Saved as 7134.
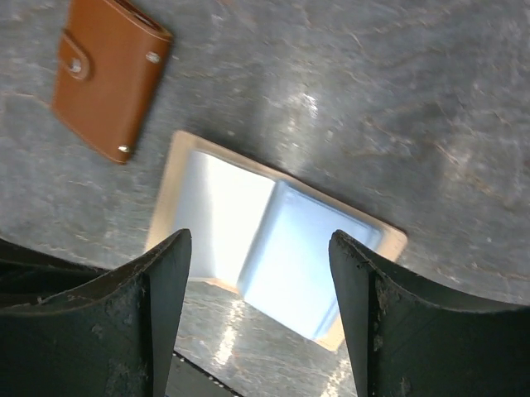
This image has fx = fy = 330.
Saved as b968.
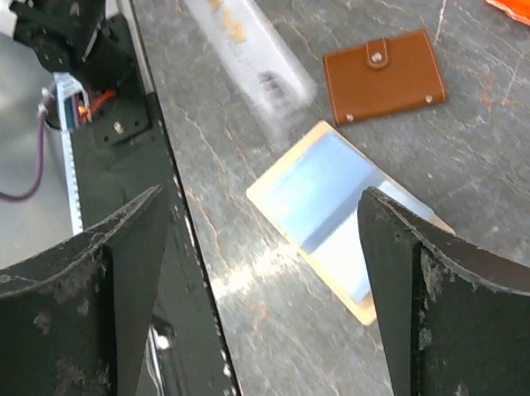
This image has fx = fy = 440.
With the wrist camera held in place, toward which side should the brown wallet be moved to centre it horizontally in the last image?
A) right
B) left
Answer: B)
